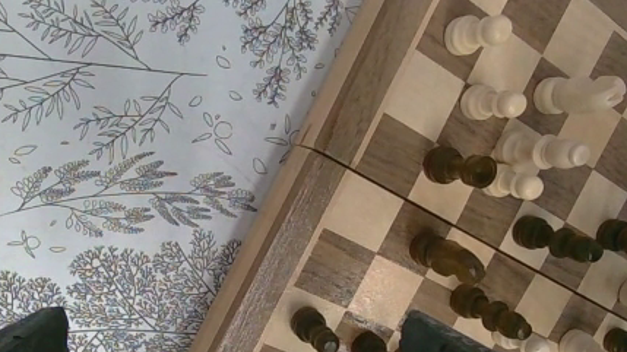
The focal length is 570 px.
**If the camera-carrying gripper advances 0.23 meters, do the fingertips travel past the point even with the chessmen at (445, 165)? Return a boolean.**
True

**To close up the space between the gripper and the chessmen, which way should the gripper move sideways?**
Right.

